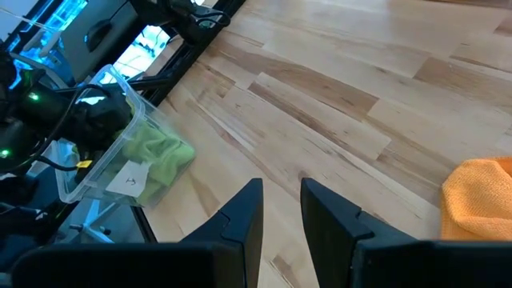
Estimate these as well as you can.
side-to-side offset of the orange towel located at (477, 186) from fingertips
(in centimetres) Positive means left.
-19.9
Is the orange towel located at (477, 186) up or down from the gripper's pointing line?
down
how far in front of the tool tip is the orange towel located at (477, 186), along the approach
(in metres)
0.123
